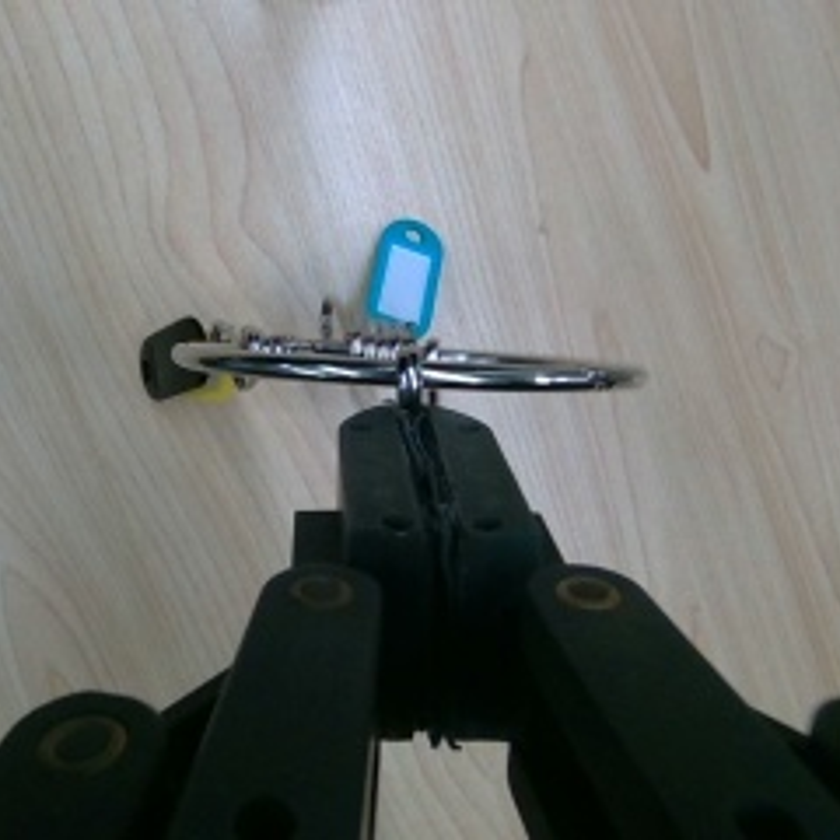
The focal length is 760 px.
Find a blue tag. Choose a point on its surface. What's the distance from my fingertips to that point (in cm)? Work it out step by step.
Where the fingertips would meet: pixel (402, 463), depth ≈ 11.2 cm
Blue tag: pixel (407, 253), depth ≈ 25.2 cm
Forward = object depth - fingertip depth = 25.2 - 11.2 = 14.0 cm
Right of the fingertips ≈ 1.3 cm
Down from the fingertips ≈ -6.1 cm
Distance = sqrt(forward^2 + right^2 + down^2) = sqrt(14.0^2 + 1.3^2 + (-6.1)^2) = 15.3 cm
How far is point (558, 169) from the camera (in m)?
0.261
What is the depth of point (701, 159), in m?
0.266
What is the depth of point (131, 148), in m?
0.245
